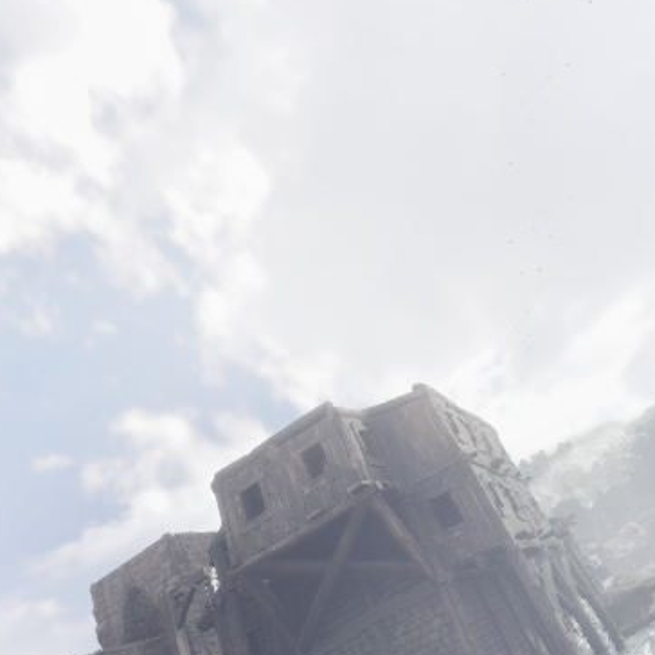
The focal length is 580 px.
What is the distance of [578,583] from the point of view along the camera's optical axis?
2135cm

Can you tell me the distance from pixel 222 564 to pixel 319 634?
14.6 ft

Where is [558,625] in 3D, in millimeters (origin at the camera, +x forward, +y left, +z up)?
(14289, -6155, -7922)

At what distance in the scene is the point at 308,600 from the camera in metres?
18.1

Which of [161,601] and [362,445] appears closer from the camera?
[161,601]

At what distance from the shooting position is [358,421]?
1874cm

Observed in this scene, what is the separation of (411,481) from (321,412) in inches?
140

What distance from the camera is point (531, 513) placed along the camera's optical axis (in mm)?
20739

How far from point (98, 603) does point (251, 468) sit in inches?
788

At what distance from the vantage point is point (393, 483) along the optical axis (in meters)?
16.6

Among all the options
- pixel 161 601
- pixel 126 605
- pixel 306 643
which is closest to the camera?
pixel 161 601

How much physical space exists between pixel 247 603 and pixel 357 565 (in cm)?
730

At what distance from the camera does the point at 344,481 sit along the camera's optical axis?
54.0ft

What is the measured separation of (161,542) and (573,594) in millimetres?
21195

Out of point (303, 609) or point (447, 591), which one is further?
point (303, 609)

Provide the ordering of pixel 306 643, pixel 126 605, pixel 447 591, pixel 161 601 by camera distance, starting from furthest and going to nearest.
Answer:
1. pixel 126 605
2. pixel 306 643
3. pixel 447 591
4. pixel 161 601

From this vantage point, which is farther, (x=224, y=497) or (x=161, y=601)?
(x=224, y=497)

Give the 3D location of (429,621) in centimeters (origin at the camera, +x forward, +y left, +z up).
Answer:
(1586, -296, -836)

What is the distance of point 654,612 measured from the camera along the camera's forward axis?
24.1m

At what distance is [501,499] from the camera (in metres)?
17.9

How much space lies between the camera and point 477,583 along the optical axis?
18.0 meters

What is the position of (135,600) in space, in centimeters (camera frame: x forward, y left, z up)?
(3430, 1035, -1543)

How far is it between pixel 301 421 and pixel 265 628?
29.1 feet
